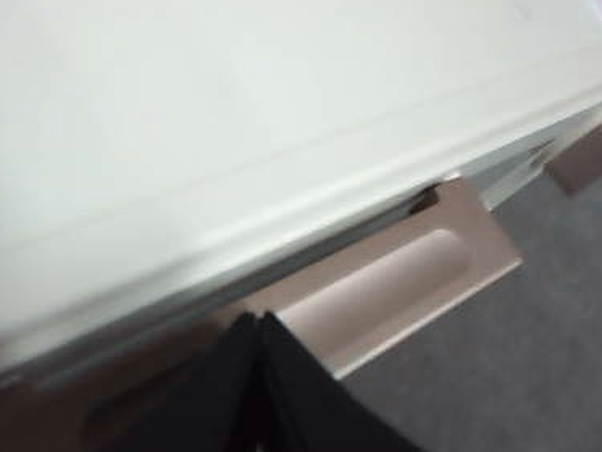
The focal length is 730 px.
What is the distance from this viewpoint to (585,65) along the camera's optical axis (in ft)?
0.700

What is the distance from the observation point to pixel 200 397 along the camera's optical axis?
0.323ft

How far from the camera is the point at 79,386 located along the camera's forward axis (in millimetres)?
118

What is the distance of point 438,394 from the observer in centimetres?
39.3

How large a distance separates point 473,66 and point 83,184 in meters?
0.111

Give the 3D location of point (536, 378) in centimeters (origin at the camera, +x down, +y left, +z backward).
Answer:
(8.6, -13.2, -42.9)

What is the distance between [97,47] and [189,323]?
0.187 ft

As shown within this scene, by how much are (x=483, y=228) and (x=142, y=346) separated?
90 millimetres

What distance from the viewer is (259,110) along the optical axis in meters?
0.150

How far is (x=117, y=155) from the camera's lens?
0.429ft

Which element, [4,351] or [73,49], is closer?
[4,351]

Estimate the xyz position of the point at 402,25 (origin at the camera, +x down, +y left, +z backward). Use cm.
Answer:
(-5.1, -2.6, -18.6)

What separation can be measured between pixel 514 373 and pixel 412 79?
0.287 meters

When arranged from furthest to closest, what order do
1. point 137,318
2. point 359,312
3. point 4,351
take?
point 359,312
point 137,318
point 4,351

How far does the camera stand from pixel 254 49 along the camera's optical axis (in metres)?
0.159

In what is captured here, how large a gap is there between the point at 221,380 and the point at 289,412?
13mm

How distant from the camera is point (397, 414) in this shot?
376 mm

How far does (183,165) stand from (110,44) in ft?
0.102

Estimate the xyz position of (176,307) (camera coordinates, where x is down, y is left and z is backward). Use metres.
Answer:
(0.015, 0.023, -0.137)

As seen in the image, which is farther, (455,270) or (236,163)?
(455,270)

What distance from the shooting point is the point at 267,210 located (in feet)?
0.457

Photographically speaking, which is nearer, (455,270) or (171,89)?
(171,89)

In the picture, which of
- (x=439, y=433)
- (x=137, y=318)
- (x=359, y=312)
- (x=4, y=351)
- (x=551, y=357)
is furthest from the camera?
(x=551, y=357)
